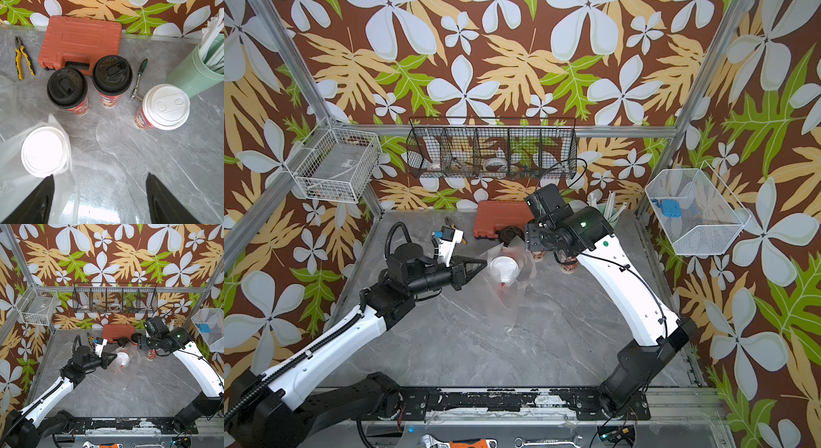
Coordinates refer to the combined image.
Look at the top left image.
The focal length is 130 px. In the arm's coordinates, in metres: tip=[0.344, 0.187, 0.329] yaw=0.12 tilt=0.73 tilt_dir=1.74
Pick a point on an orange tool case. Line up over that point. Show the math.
Orange tool case: at (81, 41)
Going straight down, the gripper lands at: (102, 156)
Gap right in the picture ~ -0.067 m
Gap up in the picture ~ 0.353 m
Picture right, in the arm's axes = (cos(yaw), sin(yaw)) = (cos(0.12), sin(0.12)) = (0.993, 0.120)
Picture up, in the arm's axes = (-sin(yaw), cos(yaw)) = (-0.120, 0.993)
Move = gap right * picture right + gap up * picture up = -0.067 * (0.993, 0.120) + 0.353 * (-0.120, 0.993) = (-0.109, 0.342) m
Target = tip + move = (0.344, 0.187) + (-0.109, 0.342) = (0.235, 0.529) m
Distance to move = sqrt((-0.109)**2 + 0.342**2) = 0.359 m
Already lined up (within 0.02 m)? 0.359 >= 0.02, so no
